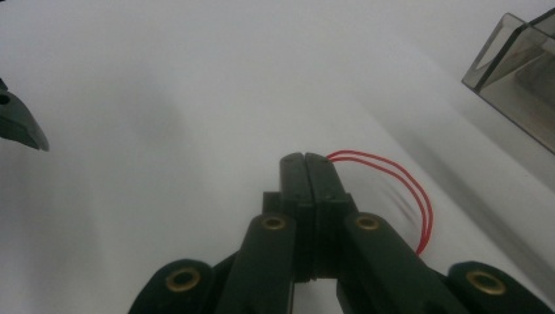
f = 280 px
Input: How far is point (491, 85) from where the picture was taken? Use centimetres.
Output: 11.0
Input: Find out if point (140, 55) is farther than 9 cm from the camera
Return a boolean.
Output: true
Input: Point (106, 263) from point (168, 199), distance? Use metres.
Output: 0.037
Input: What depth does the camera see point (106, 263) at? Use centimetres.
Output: 12.5
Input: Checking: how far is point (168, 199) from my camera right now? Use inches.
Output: 5.4
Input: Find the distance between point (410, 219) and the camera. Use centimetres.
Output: 12.5
